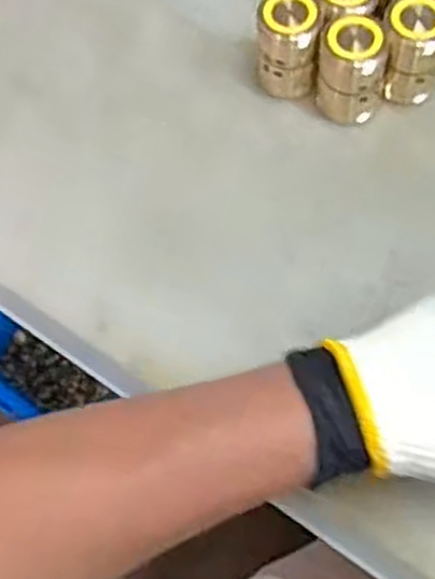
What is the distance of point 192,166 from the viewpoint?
0.494 meters

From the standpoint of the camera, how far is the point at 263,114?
50.7cm

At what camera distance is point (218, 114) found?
0.507 m

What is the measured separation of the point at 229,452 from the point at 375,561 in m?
0.129

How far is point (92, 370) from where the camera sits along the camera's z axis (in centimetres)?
46.7

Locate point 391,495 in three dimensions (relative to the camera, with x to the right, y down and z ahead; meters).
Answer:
(0.089, 0.104, 0.423)

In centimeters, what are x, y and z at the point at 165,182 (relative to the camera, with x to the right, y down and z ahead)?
(-3.2, -6.5, 49.1)

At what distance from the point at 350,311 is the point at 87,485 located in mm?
183

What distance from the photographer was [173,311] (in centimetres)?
45.6

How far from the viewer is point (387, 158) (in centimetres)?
49.3

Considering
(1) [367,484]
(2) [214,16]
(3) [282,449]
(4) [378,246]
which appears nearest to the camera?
(3) [282,449]

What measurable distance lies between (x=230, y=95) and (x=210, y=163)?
2.05 inches

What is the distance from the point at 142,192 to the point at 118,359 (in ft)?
0.336

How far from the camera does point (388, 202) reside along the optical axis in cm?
48.1

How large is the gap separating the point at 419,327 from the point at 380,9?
0.211 meters

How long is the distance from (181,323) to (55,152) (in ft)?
0.478

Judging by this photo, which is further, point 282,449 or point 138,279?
point 138,279

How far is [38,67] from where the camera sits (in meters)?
0.539

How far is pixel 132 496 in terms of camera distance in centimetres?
33.9

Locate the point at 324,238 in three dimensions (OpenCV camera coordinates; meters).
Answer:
(0.063, -0.030, 0.474)

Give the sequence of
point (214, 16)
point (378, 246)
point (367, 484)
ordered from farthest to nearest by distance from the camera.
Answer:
point (214, 16)
point (378, 246)
point (367, 484)

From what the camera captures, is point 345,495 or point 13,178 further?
point 13,178
